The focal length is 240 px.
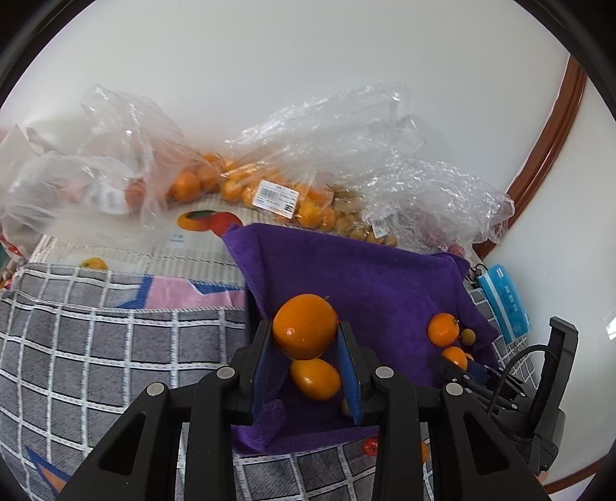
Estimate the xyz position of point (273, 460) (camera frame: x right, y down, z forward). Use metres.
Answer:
(-0.022, 0.142, 0.131)

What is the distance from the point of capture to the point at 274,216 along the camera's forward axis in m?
0.302

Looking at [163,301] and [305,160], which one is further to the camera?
[305,160]

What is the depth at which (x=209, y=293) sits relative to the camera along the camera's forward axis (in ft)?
0.678

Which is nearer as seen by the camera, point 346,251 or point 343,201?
point 346,251

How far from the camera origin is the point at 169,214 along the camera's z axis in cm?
24.8

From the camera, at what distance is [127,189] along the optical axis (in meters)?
0.188

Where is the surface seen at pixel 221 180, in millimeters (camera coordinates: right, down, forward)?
(-111, -117, 292)

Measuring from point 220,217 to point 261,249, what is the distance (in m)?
0.093

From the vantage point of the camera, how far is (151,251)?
0.210m

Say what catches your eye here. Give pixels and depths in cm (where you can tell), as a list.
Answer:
- smaller orange fruit (315, 379): 16.0 cm
- grey checked cloth (96, 347)
- purple towel (369, 278): 29.1 cm

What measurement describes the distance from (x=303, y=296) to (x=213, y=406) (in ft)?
0.226

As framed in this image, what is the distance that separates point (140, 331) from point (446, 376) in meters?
0.281

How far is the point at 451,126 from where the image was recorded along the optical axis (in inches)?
13.04

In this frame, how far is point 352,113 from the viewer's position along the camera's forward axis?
25.2cm

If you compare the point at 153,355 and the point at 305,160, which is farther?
the point at 305,160

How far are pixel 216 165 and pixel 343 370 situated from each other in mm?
304

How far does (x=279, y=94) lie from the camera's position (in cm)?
27.4
